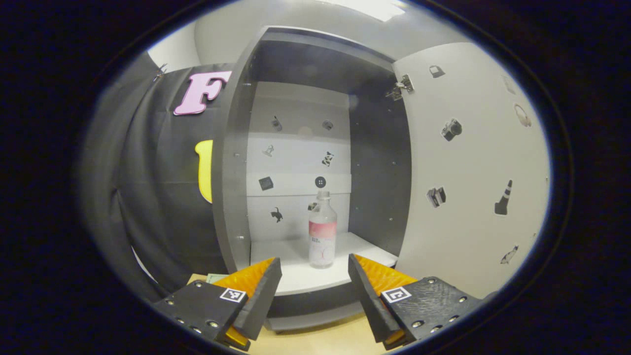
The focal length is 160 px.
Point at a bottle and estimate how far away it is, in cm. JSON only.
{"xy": [322, 230], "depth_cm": 31.2}
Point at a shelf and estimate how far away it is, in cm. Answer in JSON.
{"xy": [296, 268], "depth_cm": 32.7}
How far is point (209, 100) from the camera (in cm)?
56.6
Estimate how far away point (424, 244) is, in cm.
25.9
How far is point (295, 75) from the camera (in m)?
0.42
